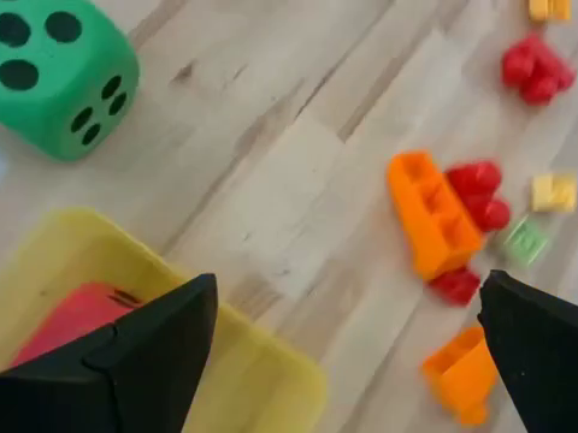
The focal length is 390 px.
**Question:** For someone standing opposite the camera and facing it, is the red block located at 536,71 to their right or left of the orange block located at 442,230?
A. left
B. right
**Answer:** A.

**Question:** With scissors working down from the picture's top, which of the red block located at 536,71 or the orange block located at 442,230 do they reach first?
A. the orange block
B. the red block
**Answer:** B.

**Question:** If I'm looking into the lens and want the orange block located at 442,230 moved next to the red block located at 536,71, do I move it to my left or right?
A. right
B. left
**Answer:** B.

